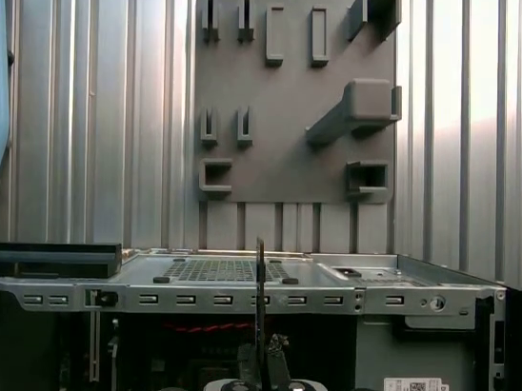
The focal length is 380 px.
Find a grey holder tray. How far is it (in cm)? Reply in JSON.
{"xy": [297, 94], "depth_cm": 39.0}
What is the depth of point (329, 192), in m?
0.392
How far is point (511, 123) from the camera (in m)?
0.400
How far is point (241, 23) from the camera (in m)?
0.368
